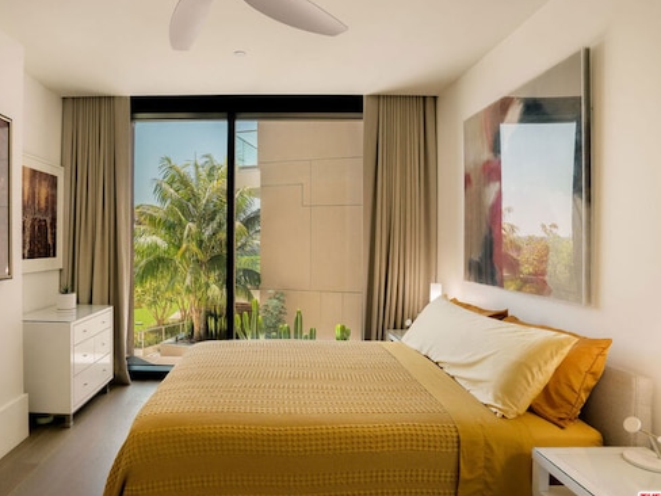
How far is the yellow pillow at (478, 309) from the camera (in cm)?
275.8
